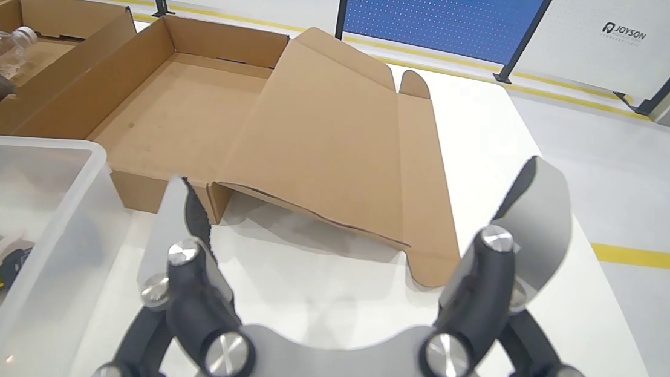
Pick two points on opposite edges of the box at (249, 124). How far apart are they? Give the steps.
Physical span: about 47.7 cm
Edges: (76, 79), (444, 176)
Apparent span = sqrt((444 - 76)^2 + (176 - 79)^2) = 381 px
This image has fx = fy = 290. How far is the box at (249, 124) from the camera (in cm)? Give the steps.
Depth = focal length * physical span / apparent span = 290 * 47.7 / 381 = 36.3 cm
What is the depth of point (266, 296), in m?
0.26
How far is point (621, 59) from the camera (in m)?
2.18
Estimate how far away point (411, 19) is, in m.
2.24
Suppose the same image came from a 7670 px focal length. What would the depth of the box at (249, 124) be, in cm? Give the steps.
Depth = focal length * physical span / apparent span = 7670 * 47.7 / 381 = 960.3 cm
